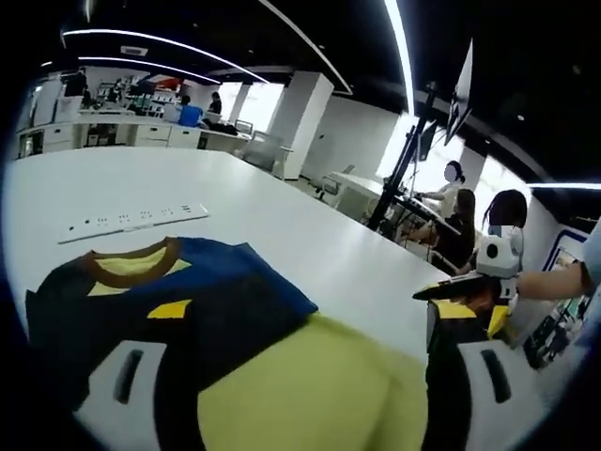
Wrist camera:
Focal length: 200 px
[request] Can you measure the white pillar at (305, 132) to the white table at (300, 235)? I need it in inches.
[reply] 169in
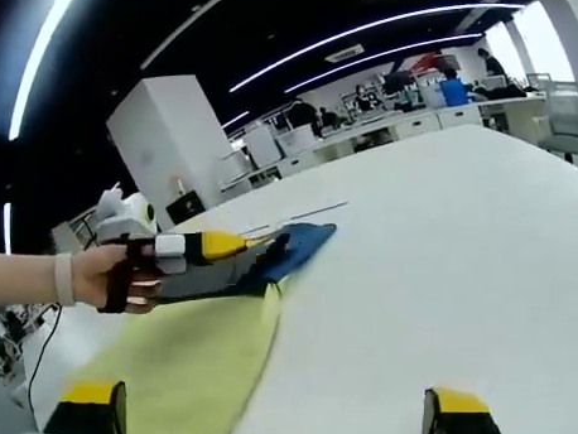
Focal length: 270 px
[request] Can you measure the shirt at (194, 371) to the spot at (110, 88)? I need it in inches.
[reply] 142in
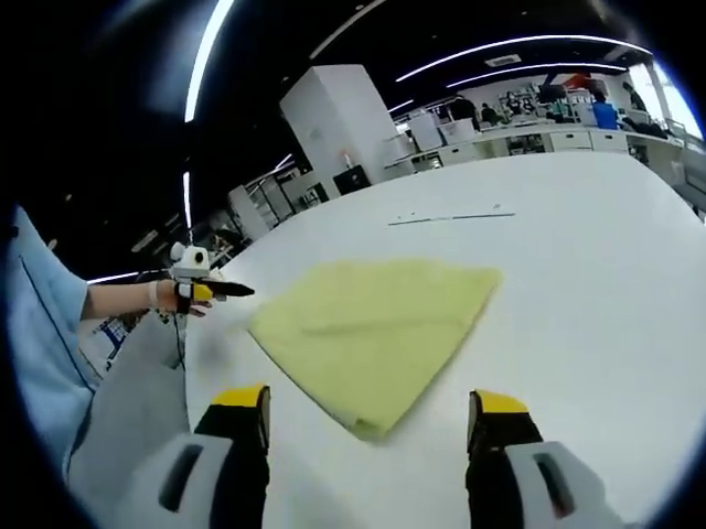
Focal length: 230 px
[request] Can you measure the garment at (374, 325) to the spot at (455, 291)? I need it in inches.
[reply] 4in
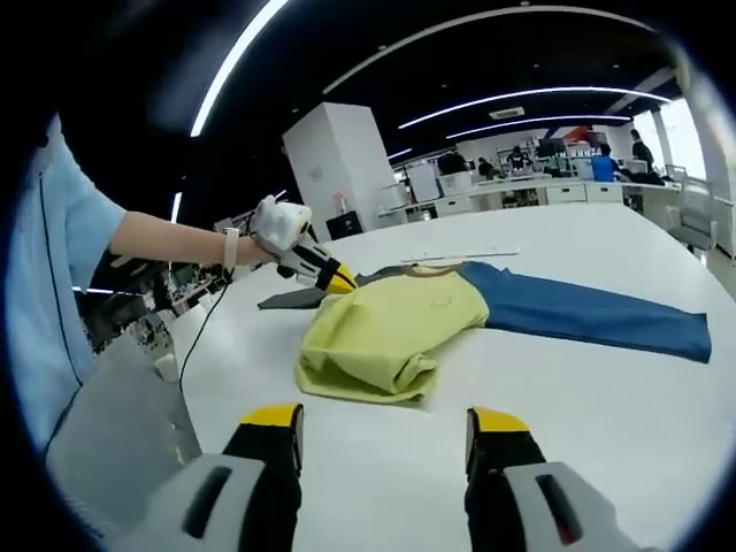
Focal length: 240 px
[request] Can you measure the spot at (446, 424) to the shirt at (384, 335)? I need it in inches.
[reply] 6in
